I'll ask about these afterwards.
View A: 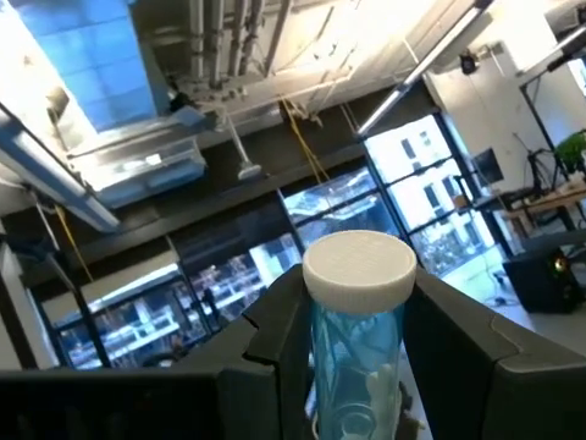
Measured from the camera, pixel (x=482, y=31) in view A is 382 centimetres away.
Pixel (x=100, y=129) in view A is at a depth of 323 centimetres.
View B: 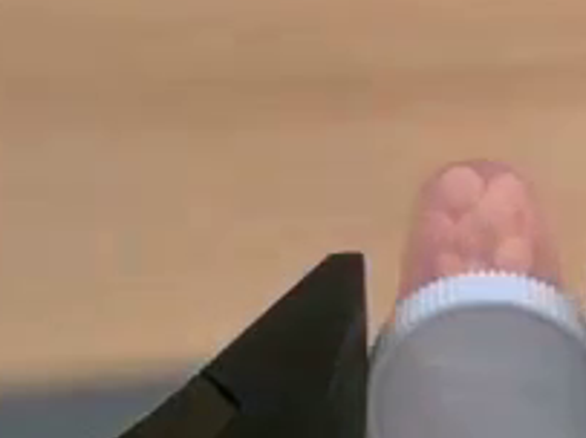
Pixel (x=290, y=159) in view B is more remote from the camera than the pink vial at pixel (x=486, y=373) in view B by 12 centimetres.
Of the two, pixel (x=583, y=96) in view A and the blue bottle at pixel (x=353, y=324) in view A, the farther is pixel (x=583, y=96) in view A.
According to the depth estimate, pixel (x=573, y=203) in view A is 302 centimetres from the camera.
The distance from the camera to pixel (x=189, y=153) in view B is 22 centimetres.
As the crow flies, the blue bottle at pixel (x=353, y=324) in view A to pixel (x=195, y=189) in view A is 465 centimetres.
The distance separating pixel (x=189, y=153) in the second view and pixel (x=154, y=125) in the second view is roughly 1 centimetre.
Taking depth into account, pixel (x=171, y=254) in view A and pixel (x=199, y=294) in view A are 53 centimetres apart.
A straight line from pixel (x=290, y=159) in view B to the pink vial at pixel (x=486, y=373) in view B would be 13 centimetres long.
